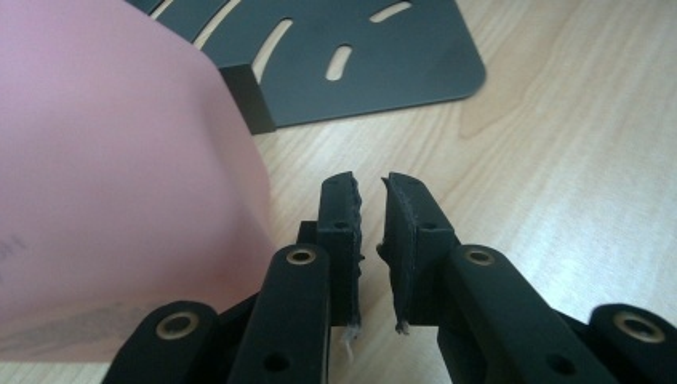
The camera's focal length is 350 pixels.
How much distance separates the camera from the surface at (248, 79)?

131 mm

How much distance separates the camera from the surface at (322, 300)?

59 mm

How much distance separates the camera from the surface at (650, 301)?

113 mm

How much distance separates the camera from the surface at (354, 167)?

147 mm

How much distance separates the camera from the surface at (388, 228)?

94 mm

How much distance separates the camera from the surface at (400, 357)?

113 mm

